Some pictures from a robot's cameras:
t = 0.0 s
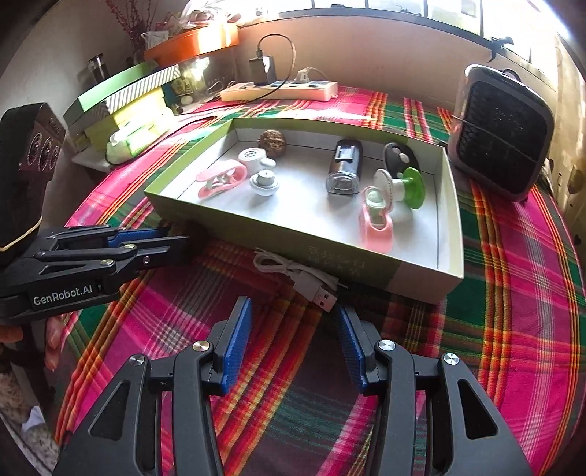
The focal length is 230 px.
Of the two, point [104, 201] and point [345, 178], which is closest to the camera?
Point [345, 178].
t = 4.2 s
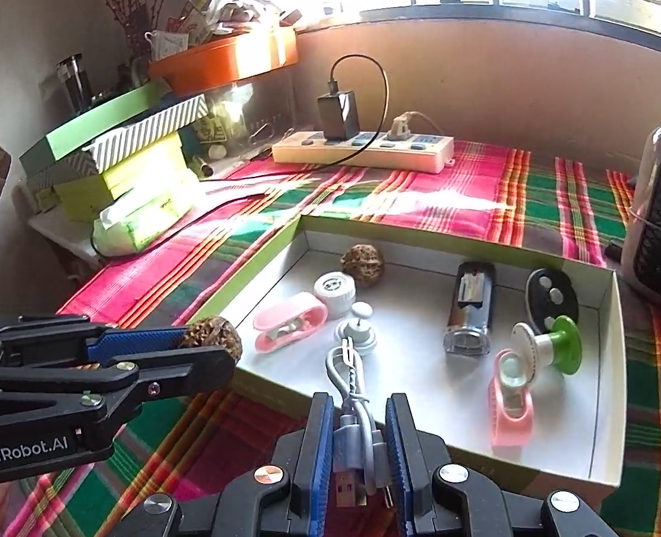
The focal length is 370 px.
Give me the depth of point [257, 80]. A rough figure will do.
58cm.
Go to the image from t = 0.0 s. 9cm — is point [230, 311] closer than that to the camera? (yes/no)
No.
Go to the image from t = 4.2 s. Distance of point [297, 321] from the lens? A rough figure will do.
23cm.
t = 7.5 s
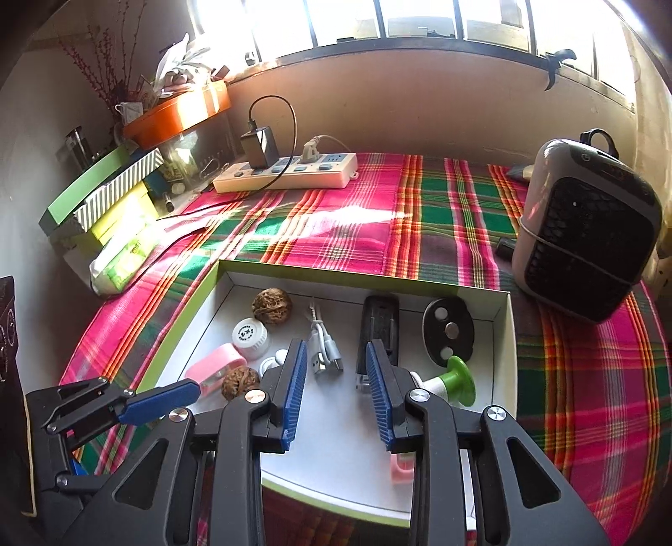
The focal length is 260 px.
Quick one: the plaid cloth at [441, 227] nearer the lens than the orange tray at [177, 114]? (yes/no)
Yes.
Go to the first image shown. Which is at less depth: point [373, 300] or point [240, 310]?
Point [240, 310].
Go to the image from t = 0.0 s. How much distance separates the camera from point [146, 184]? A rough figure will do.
24cm.
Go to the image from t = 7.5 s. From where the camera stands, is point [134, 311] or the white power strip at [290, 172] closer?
Point [134, 311].
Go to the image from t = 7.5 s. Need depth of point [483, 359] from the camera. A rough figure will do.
15cm.
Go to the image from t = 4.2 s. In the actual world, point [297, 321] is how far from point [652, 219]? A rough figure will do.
25cm.
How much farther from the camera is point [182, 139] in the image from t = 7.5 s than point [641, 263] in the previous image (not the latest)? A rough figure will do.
22cm.
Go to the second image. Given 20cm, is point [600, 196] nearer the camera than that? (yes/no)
No.
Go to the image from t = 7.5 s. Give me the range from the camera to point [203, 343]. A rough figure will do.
20cm.
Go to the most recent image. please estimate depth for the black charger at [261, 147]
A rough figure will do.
36cm.
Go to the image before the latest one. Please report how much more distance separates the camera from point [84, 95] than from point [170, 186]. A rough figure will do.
33cm.
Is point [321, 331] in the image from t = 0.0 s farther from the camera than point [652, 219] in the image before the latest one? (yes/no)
No.
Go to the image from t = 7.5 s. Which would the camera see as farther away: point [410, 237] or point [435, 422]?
Point [410, 237].
